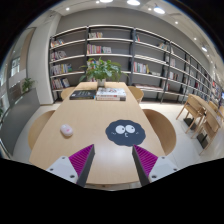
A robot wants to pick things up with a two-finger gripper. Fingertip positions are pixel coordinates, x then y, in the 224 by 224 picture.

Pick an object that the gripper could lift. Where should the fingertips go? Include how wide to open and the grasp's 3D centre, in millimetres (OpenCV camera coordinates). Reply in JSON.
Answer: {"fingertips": [[61, 136], [72, 127]], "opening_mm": 90, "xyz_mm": [-252, 110, 432]}

